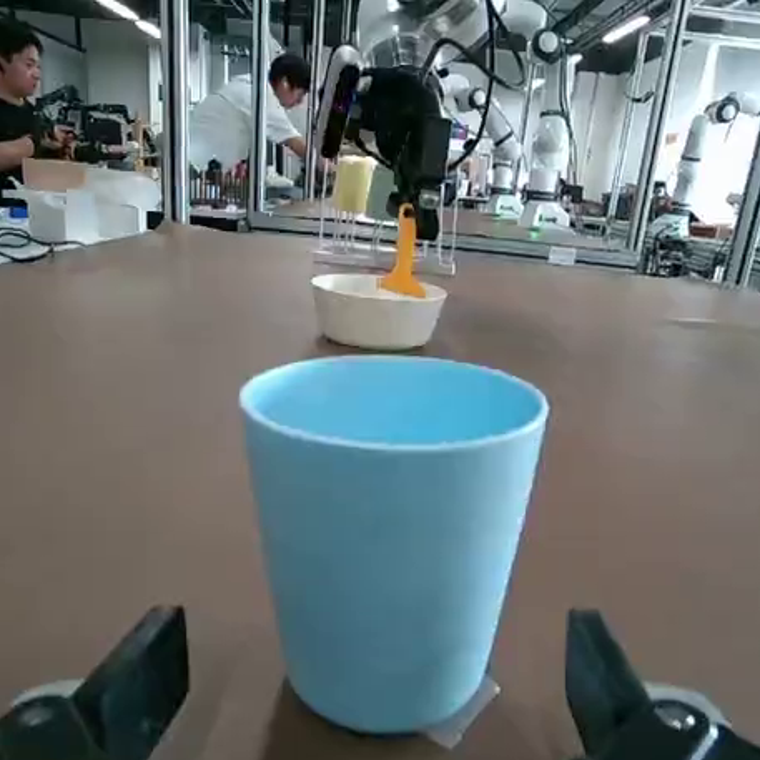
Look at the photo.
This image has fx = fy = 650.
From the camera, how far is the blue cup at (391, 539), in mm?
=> 135 millimeters
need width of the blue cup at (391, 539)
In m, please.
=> 0.062 meters
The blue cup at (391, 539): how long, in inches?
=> 3.9 inches
